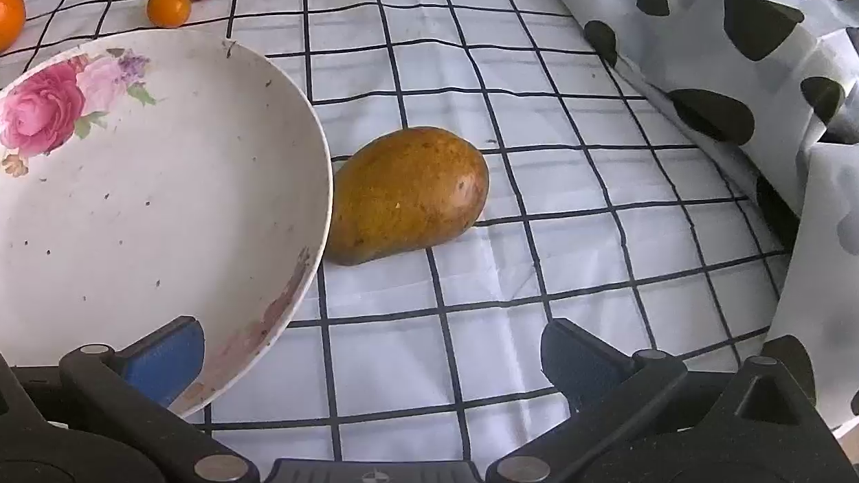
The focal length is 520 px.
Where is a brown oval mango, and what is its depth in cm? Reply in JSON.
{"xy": [407, 193], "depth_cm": 19.6}
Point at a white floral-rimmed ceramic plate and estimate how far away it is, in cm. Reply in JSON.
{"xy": [119, 200], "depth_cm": 21.5}
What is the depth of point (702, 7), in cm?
25.3
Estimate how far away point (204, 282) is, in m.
0.197
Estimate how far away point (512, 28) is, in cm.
30.7
